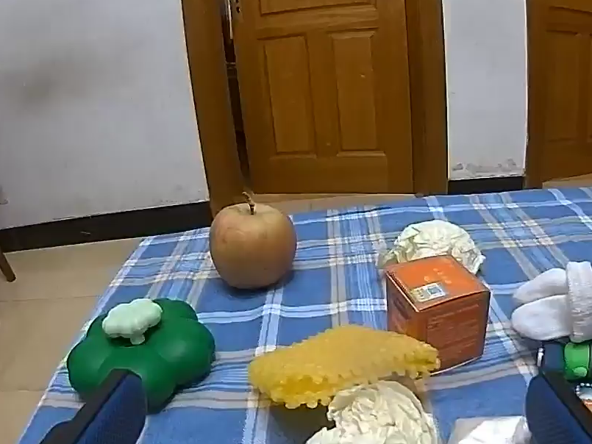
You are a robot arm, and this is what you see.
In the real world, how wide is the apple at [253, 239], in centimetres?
around 6.6 cm
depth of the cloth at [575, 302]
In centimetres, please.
around 21.9 cm
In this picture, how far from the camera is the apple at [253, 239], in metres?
around 0.326 m
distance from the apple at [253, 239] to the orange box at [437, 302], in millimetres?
around 153 mm
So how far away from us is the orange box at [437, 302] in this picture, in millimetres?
around 229 mm
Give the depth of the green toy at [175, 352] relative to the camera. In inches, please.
around 9.6 in
